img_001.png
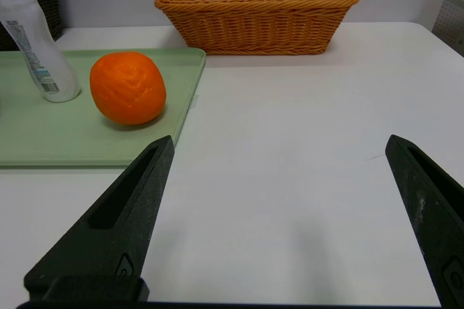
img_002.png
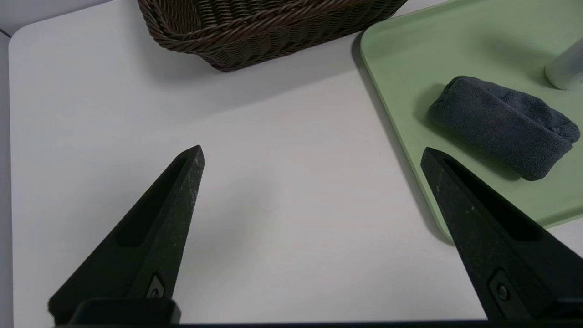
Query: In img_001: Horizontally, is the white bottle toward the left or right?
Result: Left.
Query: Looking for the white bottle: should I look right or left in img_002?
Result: Right.
